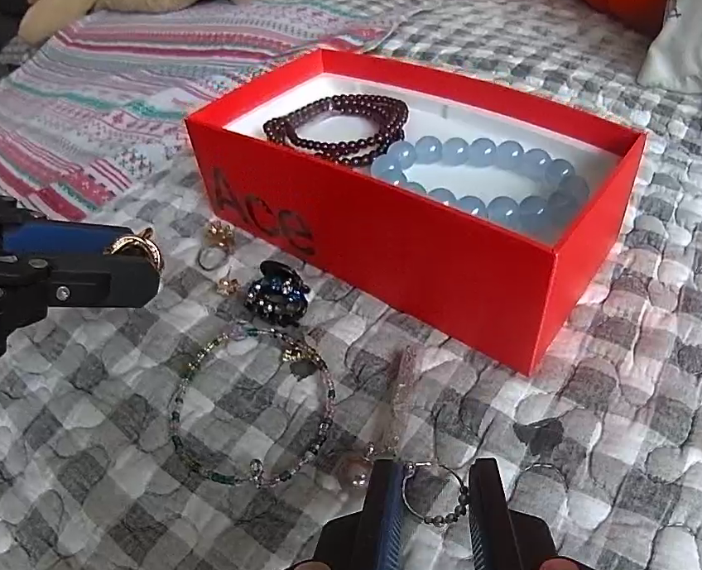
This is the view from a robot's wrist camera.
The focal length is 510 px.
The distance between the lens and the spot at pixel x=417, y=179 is 197 mm.
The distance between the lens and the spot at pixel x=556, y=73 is 382 mm.
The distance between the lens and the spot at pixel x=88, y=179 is 399 mm.
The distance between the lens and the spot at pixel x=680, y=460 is 133 mm.
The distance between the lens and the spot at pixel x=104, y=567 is 133 mm.
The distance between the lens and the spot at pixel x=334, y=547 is 88 mm.
